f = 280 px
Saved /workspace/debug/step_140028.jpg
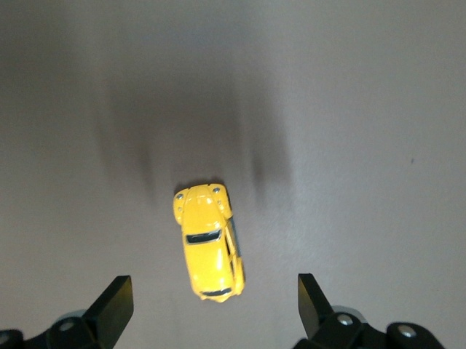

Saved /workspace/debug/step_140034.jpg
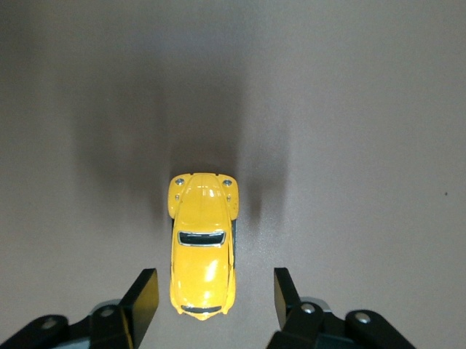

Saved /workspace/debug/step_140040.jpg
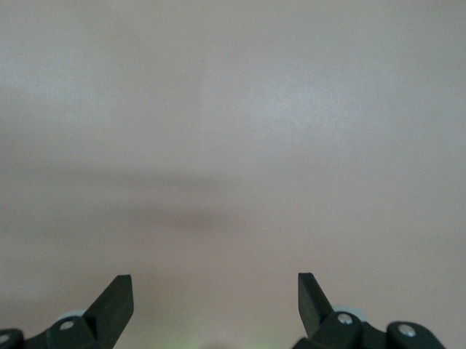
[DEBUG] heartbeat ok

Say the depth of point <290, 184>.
about 601 mm

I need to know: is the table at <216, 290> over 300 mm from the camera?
yes

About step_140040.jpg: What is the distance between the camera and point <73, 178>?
about 620 mm

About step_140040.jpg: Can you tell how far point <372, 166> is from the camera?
about 587 mm

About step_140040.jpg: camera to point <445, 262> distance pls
about 611 mm

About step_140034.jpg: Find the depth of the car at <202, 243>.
about 164 mm

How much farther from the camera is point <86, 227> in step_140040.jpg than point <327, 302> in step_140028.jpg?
519 mm

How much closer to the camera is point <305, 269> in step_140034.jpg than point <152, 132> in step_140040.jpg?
390 mm

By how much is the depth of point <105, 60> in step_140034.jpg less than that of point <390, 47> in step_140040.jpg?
371 mm

